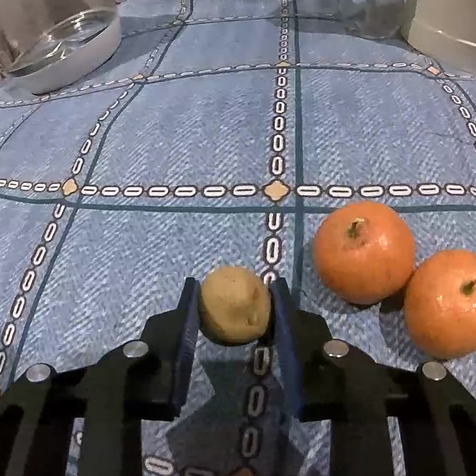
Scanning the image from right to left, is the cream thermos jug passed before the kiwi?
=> yes
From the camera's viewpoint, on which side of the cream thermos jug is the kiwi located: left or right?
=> left
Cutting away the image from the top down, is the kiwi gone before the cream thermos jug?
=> no
